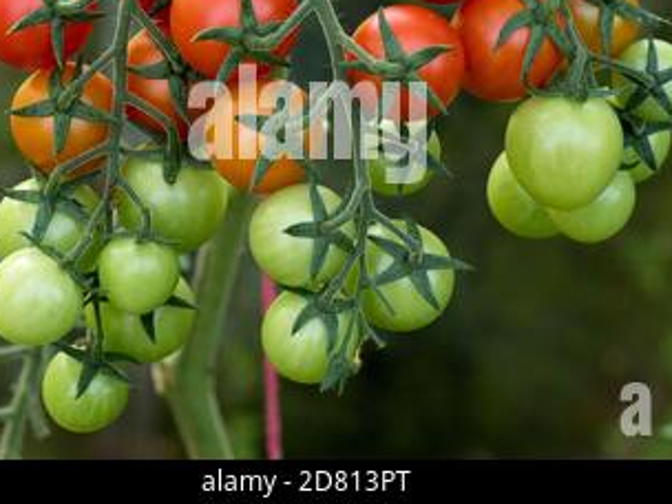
**230mm — is the red cherry tomato at pixel (23, 1) closer than that to the camera? Yes or no?**
No

**Determine whether the point at (646, 142) is located at a distance greater than 240mm from the camera. Yes or no?**
Yes

**Please tell me the depth of the green cherry tomato at pixel (564, 149) as seen from the camera. Report lengths in mm. A rough figure will do.**
456

**Camera-to-point at (23, 405) range? Report lengths in mm. A rough figure will do.**
567

